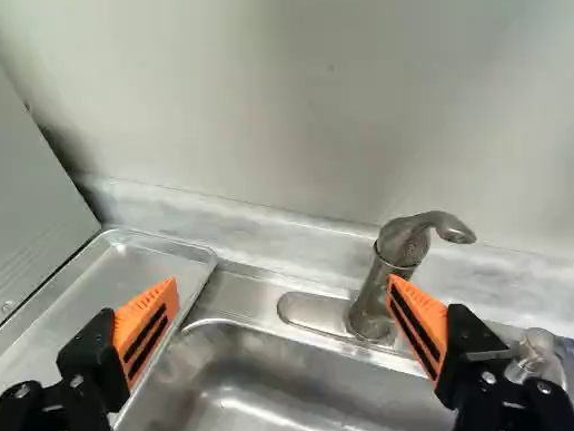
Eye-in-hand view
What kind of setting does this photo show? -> It shows a sink area up against a plain, light-coloured wall.
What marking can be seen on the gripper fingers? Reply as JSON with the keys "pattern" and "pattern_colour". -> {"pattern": "stripes", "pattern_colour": "black"}
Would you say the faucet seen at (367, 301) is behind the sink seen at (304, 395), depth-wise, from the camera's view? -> Nope.
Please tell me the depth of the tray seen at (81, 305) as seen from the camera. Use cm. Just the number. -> 38.3
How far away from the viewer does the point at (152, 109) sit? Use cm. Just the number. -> 35.7
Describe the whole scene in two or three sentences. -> A metal sink with a single faucet stands in front of a pale wall, with a shallow metal tray to its left. Two orange gripper fingers reach in from the lower part of the view. Part of a grey panel shows at the left edge.
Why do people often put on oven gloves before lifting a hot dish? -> They wear them to protect their hands from burns.
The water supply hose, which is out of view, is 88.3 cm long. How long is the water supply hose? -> The water supply hose is 88.3 cm long.
